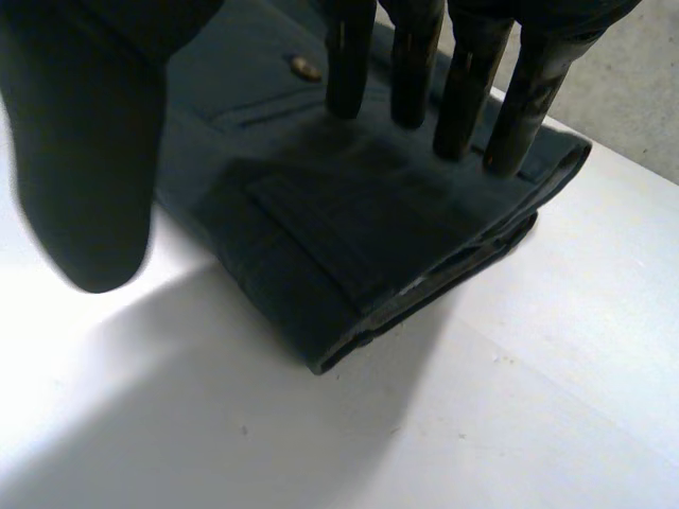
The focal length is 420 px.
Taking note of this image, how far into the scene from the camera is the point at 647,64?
0.536 metres

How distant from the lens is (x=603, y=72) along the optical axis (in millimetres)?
562

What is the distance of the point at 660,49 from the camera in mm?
524

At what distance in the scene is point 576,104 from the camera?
59.2 cm

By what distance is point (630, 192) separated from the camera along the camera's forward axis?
1.534 feet

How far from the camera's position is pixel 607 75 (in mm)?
561

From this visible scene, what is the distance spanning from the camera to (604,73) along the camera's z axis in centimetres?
56.1

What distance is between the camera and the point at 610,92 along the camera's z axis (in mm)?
567

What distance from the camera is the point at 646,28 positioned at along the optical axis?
52.1 centimetres

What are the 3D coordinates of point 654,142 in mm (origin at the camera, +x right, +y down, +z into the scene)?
(436, -149, 567)
